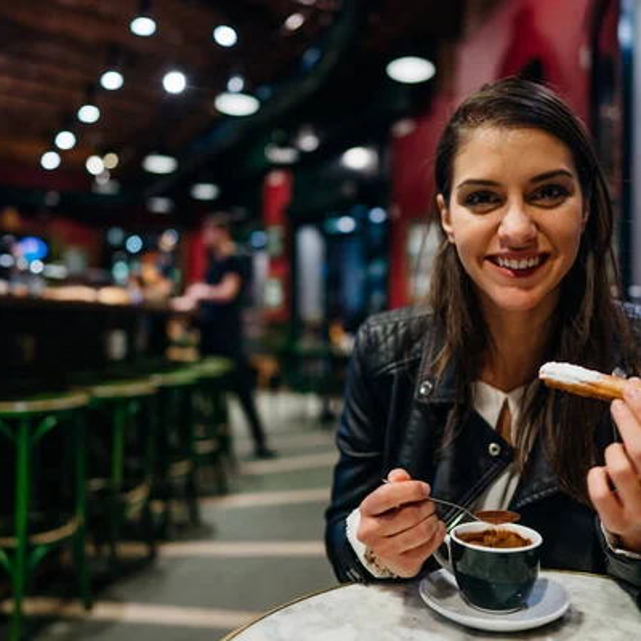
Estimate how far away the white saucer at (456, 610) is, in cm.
80.6
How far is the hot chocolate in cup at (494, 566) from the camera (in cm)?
77.7
